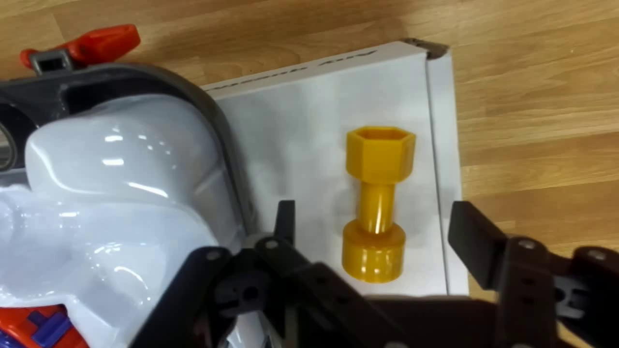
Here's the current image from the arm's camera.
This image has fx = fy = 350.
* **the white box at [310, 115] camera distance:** 17 centimeters.
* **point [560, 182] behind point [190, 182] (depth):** 16 centimeters.
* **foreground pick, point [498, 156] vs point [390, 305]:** Point [390, 305].
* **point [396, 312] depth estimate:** 9 centimeters.
